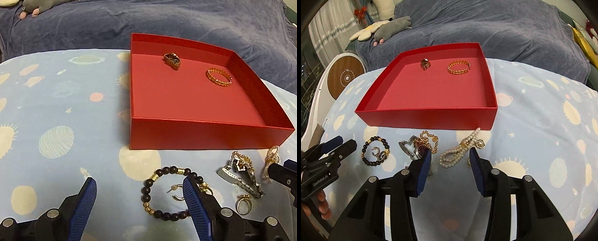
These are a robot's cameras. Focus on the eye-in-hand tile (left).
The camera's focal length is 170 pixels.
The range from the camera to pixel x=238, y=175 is 17.6 centimeters.
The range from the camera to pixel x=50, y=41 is 70.3 centimeters.
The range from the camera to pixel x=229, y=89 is 30.1 centimeters.
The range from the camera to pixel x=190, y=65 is 33.8 centimeters.
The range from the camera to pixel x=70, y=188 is 14.1 centimeters.
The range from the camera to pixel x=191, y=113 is 23.5 centimeters.
